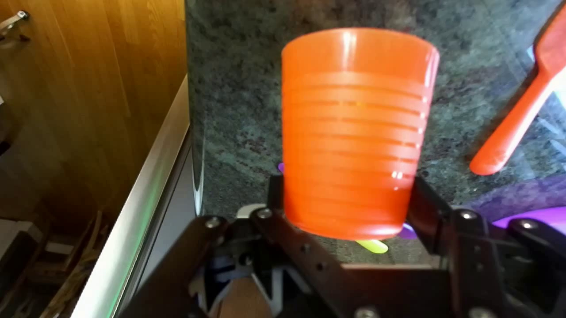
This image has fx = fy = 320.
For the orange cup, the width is 63 millimetres.
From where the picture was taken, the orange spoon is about 215 millimetres away.
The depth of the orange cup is 127 millimetres.
